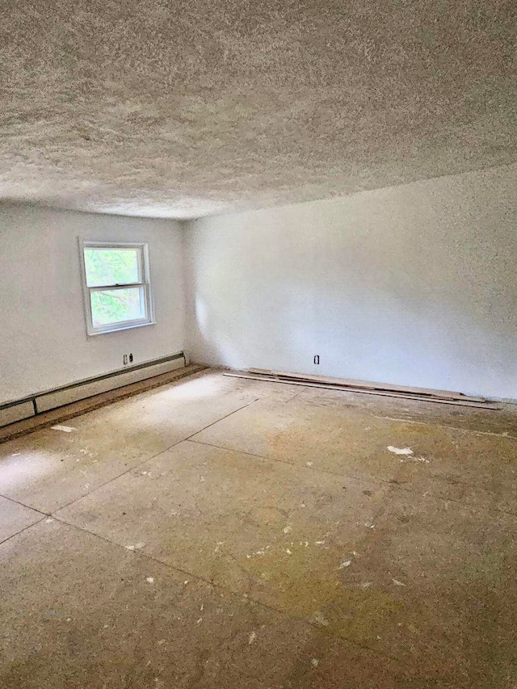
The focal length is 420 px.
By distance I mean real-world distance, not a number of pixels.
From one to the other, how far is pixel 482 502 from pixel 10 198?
14.8ft

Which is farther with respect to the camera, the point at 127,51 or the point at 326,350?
the point at 326,350

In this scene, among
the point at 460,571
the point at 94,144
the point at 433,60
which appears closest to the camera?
the point at 433,60

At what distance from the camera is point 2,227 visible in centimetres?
404

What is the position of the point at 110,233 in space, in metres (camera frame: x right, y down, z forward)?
(-1.84, -1.38, 5.16)

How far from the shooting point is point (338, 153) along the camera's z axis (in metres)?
3.03

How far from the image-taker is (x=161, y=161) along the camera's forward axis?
2977mm

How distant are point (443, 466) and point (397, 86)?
8.27 feet

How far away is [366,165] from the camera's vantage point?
11.3 ft

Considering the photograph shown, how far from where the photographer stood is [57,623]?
6.01ft

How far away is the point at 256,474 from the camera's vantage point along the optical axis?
121 inches

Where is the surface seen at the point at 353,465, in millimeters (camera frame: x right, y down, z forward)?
(724, 924, 3166)

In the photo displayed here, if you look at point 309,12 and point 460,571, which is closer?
point 309,12

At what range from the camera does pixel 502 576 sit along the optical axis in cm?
201

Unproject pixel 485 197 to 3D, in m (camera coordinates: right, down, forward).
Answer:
(2.23, -1.44, 4.07)

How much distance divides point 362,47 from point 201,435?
3.11 meters

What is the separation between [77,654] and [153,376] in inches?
171

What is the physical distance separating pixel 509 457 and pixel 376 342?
200 cm

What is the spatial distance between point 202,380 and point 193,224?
2325 mm

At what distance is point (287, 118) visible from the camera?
2.29 metres

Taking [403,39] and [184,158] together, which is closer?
[403,39]

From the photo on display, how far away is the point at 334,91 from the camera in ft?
6.48

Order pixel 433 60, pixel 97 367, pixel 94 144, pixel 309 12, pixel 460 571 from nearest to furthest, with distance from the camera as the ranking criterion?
pixel 309 12 < pixel 433 60 < pixel 460 571 < pixel 94 144 < pixel 97 367
